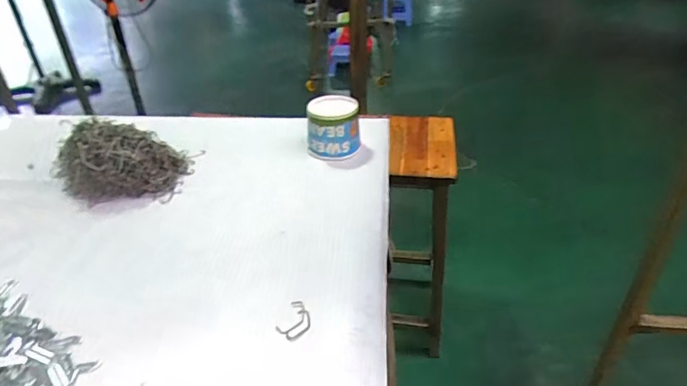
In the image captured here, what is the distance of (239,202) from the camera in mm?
648

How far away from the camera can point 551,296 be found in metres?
1.464

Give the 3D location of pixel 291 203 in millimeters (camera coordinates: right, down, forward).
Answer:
(-71, 15, 640)

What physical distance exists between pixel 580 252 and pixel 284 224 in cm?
131.6

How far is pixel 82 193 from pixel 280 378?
1.393 ft

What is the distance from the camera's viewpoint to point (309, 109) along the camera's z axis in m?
0.768

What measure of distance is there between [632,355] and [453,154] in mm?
738

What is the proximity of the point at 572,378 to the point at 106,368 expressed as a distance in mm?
1210

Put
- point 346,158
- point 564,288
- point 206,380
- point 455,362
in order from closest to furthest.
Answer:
point 206,380 → point 346,158 → point 455,362 → point 564,288

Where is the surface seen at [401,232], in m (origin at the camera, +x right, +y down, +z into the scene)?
(0.186, 0.125, 1.487)

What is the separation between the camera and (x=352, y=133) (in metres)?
0.727

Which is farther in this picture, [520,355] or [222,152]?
[520,355]

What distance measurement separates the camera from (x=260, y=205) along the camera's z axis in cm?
63.8

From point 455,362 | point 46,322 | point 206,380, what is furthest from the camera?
point 455,362

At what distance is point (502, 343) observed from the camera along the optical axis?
1.388m

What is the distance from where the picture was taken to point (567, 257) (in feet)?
5.089

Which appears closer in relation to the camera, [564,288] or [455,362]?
[455,362]

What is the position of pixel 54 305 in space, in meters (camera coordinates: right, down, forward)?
(-0.311, 0.121, 0.501)

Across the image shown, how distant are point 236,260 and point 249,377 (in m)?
0.162

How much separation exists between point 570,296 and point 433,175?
0.787 metres

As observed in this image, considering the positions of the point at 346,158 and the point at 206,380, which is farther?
the point at 346,158

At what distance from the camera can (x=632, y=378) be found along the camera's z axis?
1.189 metres

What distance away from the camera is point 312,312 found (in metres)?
0.480
